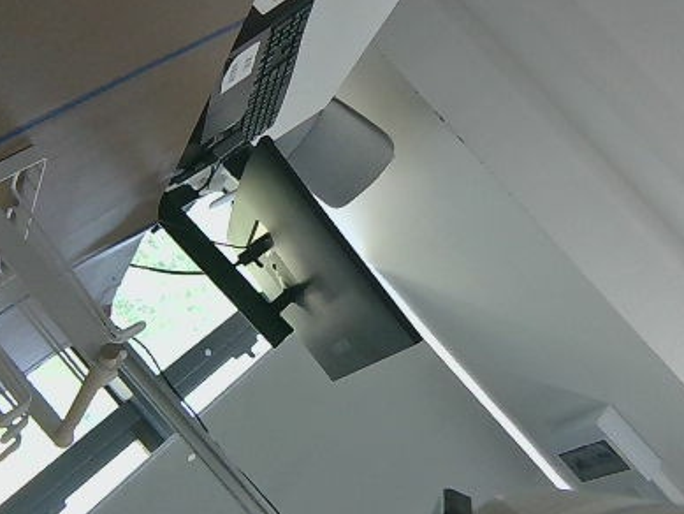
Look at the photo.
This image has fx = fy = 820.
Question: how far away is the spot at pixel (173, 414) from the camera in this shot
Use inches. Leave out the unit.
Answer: 52.7

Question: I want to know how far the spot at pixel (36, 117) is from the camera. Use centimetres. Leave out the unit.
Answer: 60.1

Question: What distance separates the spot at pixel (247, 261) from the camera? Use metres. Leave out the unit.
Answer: 1.269

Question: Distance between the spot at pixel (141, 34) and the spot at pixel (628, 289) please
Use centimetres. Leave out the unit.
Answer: 200.3

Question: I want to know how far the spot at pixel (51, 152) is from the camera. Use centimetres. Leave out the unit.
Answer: 67.2

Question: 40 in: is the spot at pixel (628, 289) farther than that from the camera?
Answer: Yes.

